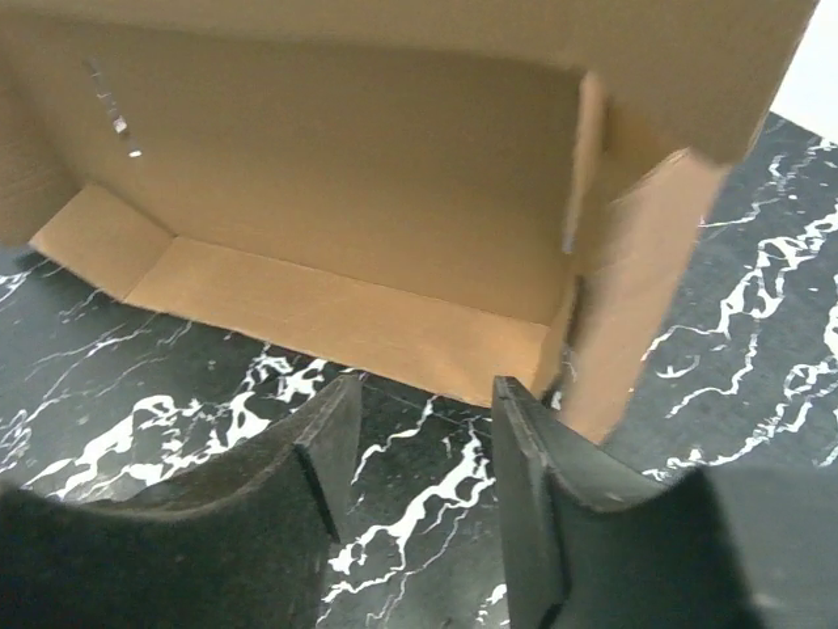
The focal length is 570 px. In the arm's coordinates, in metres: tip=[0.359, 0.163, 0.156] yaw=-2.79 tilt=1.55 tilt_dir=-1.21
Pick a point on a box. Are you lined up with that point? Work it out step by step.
Box: at (342, 177)
Spot straight below the gripper: (435, 551)
Gap right in the picture ≈ -0.043 m
Gap up in the picture ≈ 0.141 m
Picture right, in the arm's axes = (cos(yaw), sin(yaw)) = (cos(-2.79), sin(-2.79)) = (-0.939, -0.344)
Picture up, in the arm's axes = (-sin(yaw), cos(yaw)) = (0.344, -0.939)
Move = gap right × picture right + gap up × picture up = -0.043 × (-0.939, -0.344) + 0.141 × (0.344, -0.939) = (0.089, -0.118) m
New position = tip + move = (0.359, 0.163) + (0.089, -0.118) = (0.448, 0.045) m
Distance to move = √(0.089² + (-0.118)²) = 0.148 m
Lined up (within 0.02 m)? 0.148 ≥ 0.02, so no
